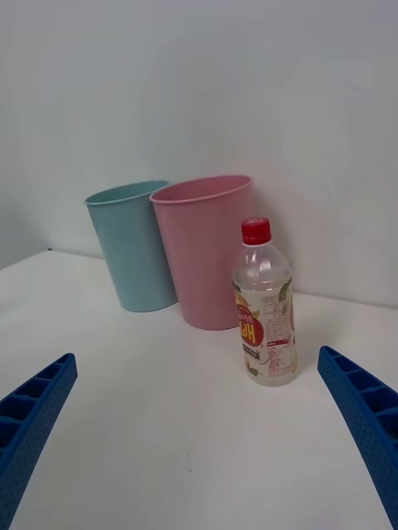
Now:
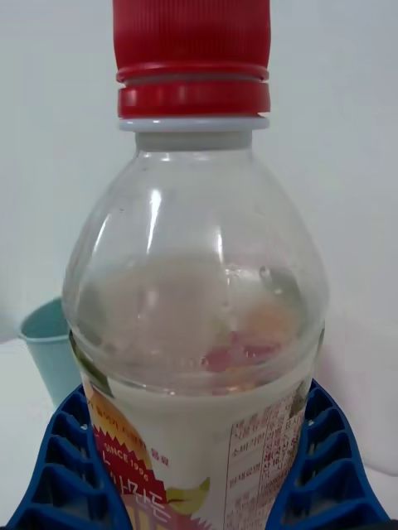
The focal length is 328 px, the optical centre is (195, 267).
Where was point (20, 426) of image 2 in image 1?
[69, 293]
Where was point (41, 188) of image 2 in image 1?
[84, 115]
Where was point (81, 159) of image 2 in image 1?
[120, 91]
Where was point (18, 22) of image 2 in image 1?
out of view
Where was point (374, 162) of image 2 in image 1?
[308, 90]
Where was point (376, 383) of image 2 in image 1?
[310, 235]
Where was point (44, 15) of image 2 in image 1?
out of view
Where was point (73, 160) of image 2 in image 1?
[113, 92]
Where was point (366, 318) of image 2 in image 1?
[304, 191]
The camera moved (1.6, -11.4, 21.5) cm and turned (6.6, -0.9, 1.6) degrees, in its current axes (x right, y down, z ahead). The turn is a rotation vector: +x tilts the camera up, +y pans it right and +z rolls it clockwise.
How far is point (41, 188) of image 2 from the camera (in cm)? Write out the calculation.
Same point in image 1: (84, 115)
Lens distortion: small
With the camera's turn undone = (84, 115) rotated by (-6.6, 0.9, -1.6) degrees = (91, 162)
Shift in x = 91 - 41 = 50 px
Pixels from centre = 91 - 195 = -104 px
Depth = (focal length · move right - pixels from centre · move ahead) / shift = (328 · 1.6 - (-104) · 21.5) / 50 = (524.8 - (-2236)) / 50 = 2760.8 / 50 = 55.2 cm
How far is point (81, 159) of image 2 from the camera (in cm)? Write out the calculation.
Same point in image 1: (120, 91)
Lens distortion: small
With the camera's turn undone = (120, 91) rotated by (-6.6, 0.9, -1.6) degrees = (125, 139)
Shift in x = 125 - 81 = 44 px
Pixels from centre = 125 - 195 = -70 px
Depth = (focal length · move right - pixels from centre · move ahead) / shift = (328 · 1.6 - (-70) · 21.5) / 44 = (524.8 - (-1505)) / 44 = 2029.8 / 44 = 46.1 cm
